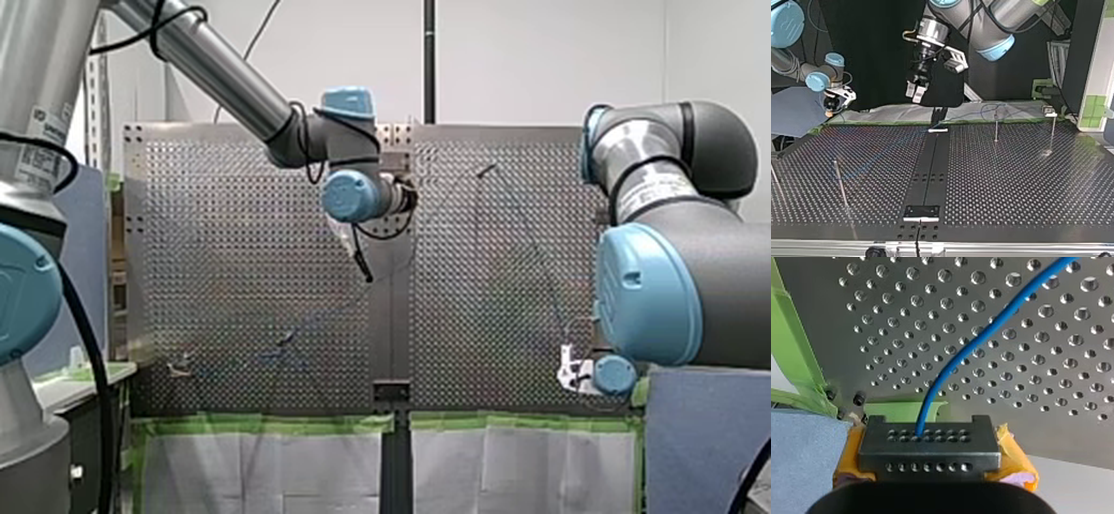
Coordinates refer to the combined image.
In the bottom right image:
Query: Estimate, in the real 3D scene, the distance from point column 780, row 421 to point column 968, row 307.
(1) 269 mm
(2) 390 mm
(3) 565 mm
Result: 1
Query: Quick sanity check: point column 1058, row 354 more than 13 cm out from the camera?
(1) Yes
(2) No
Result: 1
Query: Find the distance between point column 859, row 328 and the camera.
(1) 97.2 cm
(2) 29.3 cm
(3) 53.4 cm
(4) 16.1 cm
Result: 2
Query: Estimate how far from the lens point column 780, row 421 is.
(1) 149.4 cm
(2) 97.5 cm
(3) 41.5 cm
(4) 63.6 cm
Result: 3
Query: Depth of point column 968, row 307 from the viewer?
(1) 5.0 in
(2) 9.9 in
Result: 2
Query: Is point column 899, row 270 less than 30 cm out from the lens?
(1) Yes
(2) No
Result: 1
